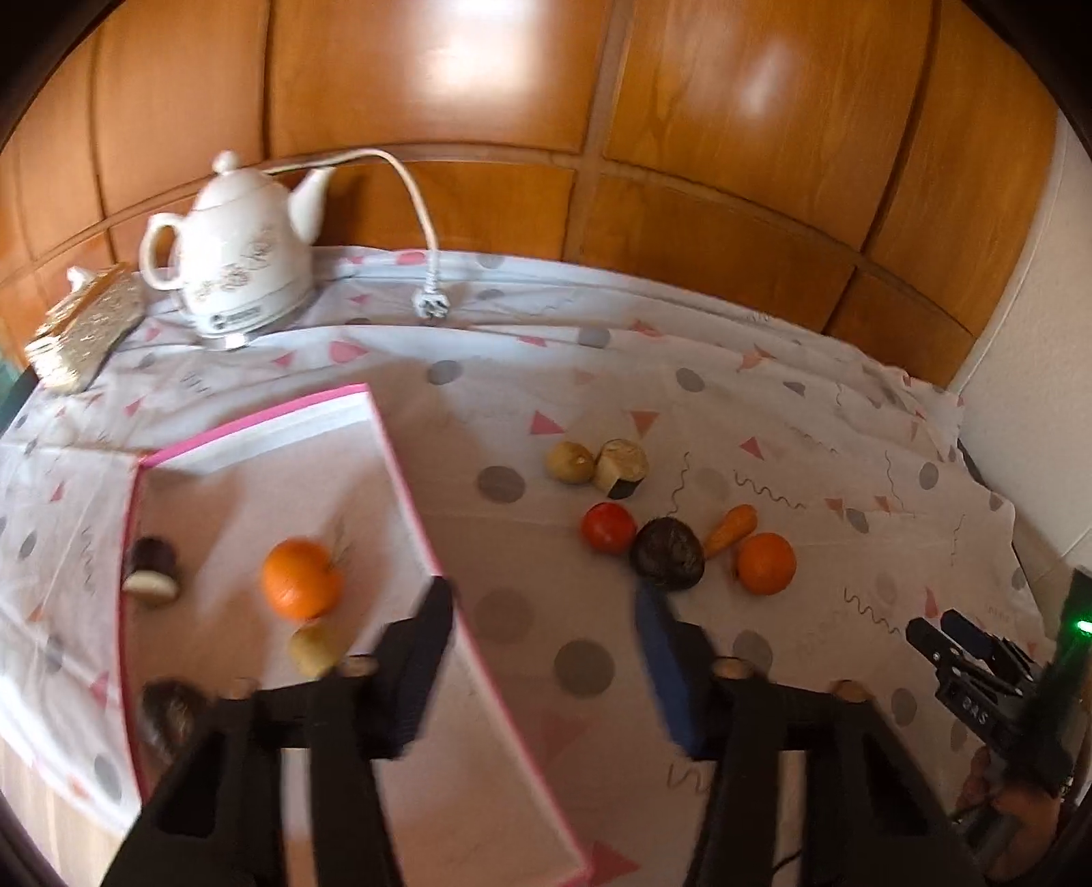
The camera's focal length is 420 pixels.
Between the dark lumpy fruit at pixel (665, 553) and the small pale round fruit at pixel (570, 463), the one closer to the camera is the dark lumpy fruit.
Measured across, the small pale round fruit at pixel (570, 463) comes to 3.1 cm.
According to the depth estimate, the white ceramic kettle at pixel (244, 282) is 28.1 cm from the camera.
